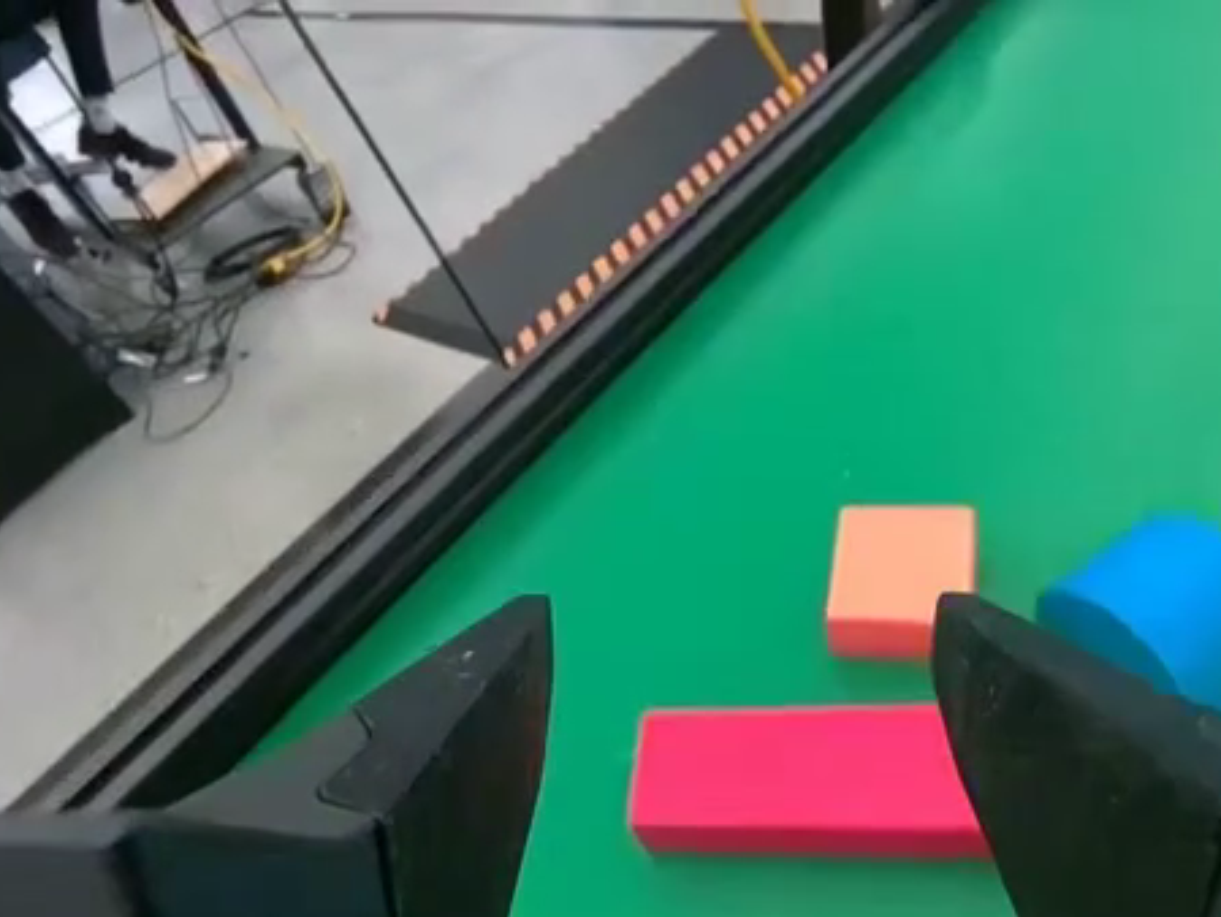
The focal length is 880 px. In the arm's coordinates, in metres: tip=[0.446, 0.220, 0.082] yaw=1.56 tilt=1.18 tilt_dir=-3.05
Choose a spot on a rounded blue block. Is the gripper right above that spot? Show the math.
Rounded blue block: at (1176, 606)
Spot straight below the gripper: (819, 903)
Error right in the picture ≈ 0.073 m
Error up in the picture ≈ 0.036 m
Picture right, in the arm's axes = (cos(yaw), sin(yaw)) = (cos(1.56), sin(1.56)) = (0.011, 1.000)
Picture up, in the arm's axes = (-sin(yaw), cos(yaw)) = (-1.000, 0.011)
Move = error right × picture right + error up × picture up = 0.073 × (0.011, 1.000) + 0.036 × (-1.000, 0.011) = (-0.035, 0.073) m
New position = tip + move = (0.446, 0.220) + (-0.035, 0.073) = (0.411, 0.293) m
Length of the move = √((-0.035)² + 0.073²) = 0.081 m
Lined up (within 0.02 m)? 0.081 ≥ 0.02, so no
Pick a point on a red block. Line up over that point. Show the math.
Red block: at (758, 782)
Spot straight below the gripper: (819, 903)
Error right in the picture ≈ -0.008 m
Error up in the picture ≈ 0.017 m
Picture right, in the arm's axes = (cos(yaw), sin(yaw)) = (cos(1.56), sin(1.56)) = (0.011, 1.000)
Picture up, in the arm's axes = (-sin(yaw), cos(yaw)) = (-1.000, 0.011)
Move = error right × picture right + error up × picture up = -0.008 × (0.011, 1.000) + 0.017 × (-1.000, 0.011) = (-0.017, -0.008) m
New position = tip + move = (0.446, 0.220) + (-0.017, -0.008) = (0.429, 0.212) m
Length of the move = √((-0.017)² + (-0.008)²) = 0.019 m
Lined up before moving (within 0.02 m)? 0.019 < 0.02, so yes
